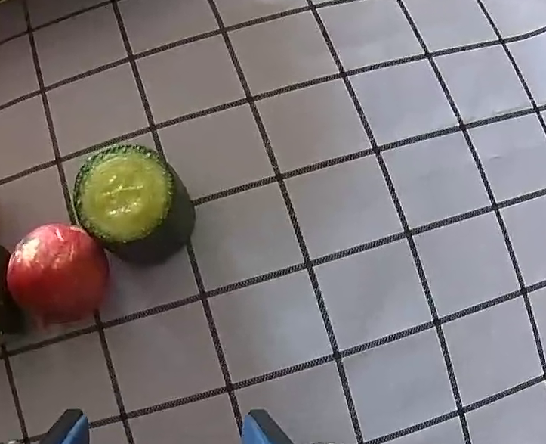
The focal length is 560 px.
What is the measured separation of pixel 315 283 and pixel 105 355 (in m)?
0.08

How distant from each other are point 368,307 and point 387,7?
0.13 meters

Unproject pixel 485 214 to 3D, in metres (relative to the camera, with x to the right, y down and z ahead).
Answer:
(0.088, -0.005, 0.220)

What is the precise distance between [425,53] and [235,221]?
11.4cm

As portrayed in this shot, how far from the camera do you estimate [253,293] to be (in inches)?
8.23

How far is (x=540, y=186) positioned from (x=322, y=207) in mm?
97

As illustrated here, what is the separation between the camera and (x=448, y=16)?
242 mm

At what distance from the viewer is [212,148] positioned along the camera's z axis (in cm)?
22.3

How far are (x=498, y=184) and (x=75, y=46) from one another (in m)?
0.19

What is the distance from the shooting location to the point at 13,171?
21.9 centimetres

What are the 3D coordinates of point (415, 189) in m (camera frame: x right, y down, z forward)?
(0.057, -0.014, 0.221)

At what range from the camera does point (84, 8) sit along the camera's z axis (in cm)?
23.9

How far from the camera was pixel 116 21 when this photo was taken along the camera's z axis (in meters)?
0.24

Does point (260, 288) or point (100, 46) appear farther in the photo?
point (100, 46)

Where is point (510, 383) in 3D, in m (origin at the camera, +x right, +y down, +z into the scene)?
(0.096, 0.060, 0.203)

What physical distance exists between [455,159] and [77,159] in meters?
0.15

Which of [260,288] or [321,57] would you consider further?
[321,57]

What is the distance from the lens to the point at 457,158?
8.87 inches

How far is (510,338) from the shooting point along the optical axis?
208 millimetres

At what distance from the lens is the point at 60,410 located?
19.5 cm

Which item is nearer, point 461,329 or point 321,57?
point 461,329
